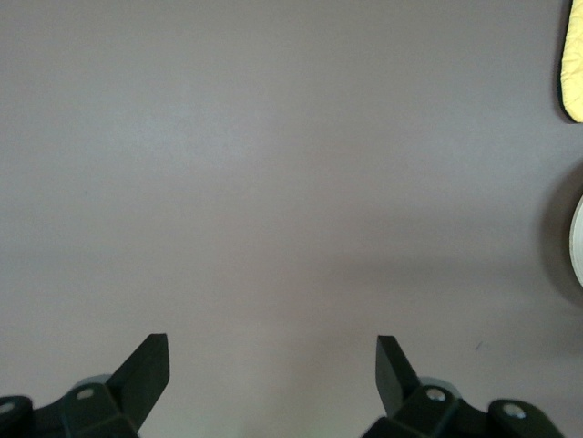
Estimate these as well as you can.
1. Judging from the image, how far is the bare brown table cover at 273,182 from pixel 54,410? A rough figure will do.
about 52cm
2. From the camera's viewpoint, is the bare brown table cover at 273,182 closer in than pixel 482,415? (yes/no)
no
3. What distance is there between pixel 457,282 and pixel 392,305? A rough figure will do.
about 12cm
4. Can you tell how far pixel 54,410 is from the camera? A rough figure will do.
about 10cm
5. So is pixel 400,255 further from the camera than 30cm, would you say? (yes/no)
yes
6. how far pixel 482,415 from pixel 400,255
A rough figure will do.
about 53cm
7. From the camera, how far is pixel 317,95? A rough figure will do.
about 58cm
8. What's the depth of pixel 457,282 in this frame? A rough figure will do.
about 62cm
